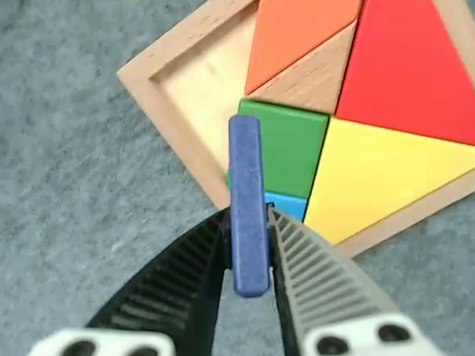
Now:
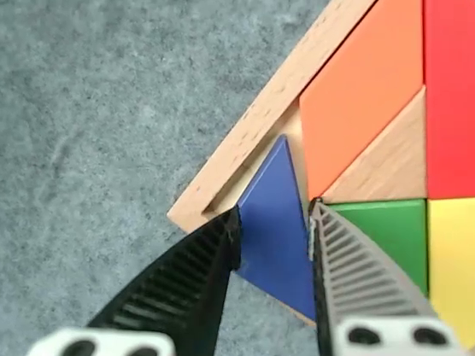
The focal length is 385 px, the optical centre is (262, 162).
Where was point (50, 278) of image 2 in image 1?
out of view
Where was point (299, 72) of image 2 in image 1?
out of view
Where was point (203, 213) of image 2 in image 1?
[151, 80]
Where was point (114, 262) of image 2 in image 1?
[54, 109]
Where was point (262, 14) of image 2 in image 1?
out of view
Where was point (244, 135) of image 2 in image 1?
[206, 18]
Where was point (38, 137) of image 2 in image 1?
out of view
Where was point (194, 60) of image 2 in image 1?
out of view
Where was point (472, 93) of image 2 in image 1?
[388, 37]
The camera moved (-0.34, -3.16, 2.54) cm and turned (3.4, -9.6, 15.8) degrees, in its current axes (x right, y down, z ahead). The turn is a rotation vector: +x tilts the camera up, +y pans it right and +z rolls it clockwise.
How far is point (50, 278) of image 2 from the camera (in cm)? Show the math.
In image 1: out of view, so can't triangulate
Depth by eye ≈ 16.0 cm
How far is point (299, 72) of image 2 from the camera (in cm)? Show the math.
In image 1: out of view, so can't triangulate
Depth by eye ≈ 11.5 cm
